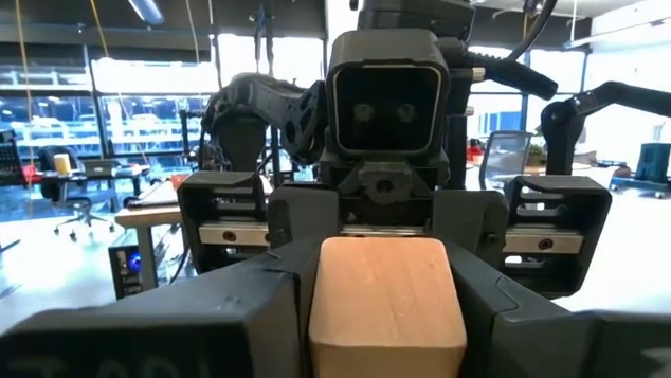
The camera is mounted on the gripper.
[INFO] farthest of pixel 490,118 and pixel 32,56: Pixel 490,118.
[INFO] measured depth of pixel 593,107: 0.72 m.
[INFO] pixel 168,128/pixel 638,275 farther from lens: Pixel 168,128.
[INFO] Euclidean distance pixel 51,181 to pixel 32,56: 1.57 m.
